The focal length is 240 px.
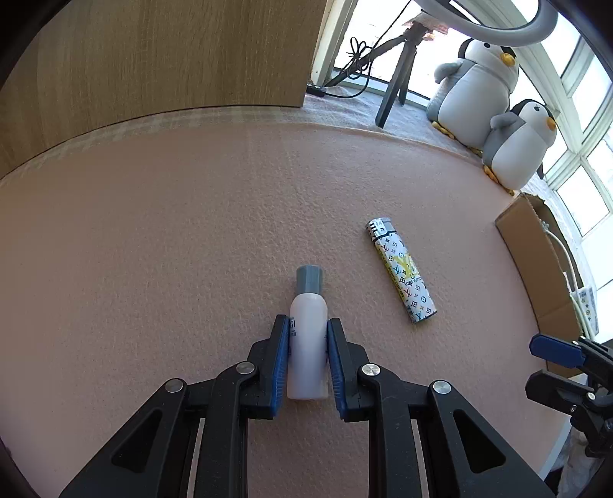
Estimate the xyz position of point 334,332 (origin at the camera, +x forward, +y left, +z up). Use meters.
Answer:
(0.107, -0.012, -0.033)

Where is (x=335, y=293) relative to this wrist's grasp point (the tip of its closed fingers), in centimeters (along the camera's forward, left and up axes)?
(1.5, -1.7, 1.5)

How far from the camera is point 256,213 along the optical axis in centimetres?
16.1

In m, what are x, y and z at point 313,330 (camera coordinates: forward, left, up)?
(0.113, -0.003, -0.034)

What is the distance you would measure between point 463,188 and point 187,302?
34.4 centimetres

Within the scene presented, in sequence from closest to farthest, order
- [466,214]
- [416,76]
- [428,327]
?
[428,327]
[466,214]
[416,76]

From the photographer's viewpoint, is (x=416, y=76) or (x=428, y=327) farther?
(x=416, y=76)

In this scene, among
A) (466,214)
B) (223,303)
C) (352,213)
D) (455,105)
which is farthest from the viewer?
(455,105)

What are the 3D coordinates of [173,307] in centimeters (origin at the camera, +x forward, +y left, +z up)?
(11.7, 7.6, -2.6)

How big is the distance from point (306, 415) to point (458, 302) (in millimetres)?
148

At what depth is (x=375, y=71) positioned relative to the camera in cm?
35.4

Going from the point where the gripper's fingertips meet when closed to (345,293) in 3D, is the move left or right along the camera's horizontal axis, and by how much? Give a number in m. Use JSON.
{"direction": "right", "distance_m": 0.024}

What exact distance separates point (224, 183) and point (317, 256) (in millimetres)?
92

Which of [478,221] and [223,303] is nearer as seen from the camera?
[223,303]

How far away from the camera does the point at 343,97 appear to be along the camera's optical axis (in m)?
0.30

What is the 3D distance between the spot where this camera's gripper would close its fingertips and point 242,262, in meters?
0.05

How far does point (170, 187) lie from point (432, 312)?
21.4 centimetres

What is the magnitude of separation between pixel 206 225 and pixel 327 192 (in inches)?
3.90

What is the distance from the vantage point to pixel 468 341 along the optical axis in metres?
0.15

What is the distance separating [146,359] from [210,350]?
0.128 feet

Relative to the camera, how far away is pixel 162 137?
7.17 inches

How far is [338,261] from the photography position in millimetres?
158

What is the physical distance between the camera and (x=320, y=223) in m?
0.17

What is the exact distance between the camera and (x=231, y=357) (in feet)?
0.37

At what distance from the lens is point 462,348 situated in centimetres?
14.7

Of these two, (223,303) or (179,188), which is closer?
(223,303)

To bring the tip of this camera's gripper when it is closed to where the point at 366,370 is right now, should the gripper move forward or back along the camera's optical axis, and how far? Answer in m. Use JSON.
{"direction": "back", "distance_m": 0.053}
